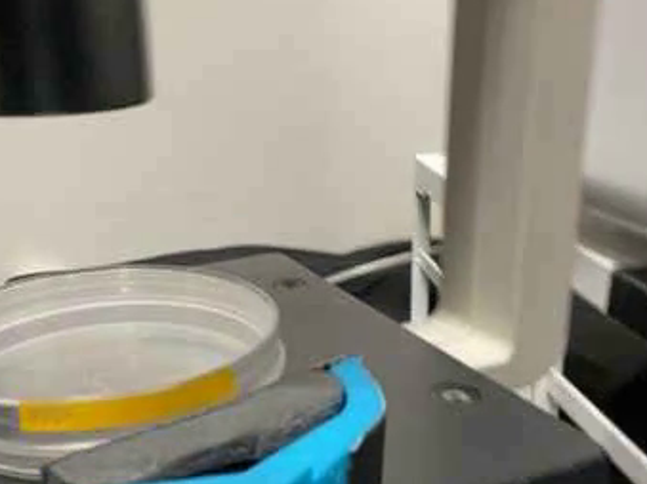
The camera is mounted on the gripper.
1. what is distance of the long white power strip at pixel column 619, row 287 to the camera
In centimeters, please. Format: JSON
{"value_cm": null}
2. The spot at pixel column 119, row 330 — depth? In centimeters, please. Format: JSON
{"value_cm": 22.1}
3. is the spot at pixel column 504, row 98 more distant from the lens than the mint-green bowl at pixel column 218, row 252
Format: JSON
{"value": null}
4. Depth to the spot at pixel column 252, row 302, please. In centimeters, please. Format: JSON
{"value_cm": 22.4}
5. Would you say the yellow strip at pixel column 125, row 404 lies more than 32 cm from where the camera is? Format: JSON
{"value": false}
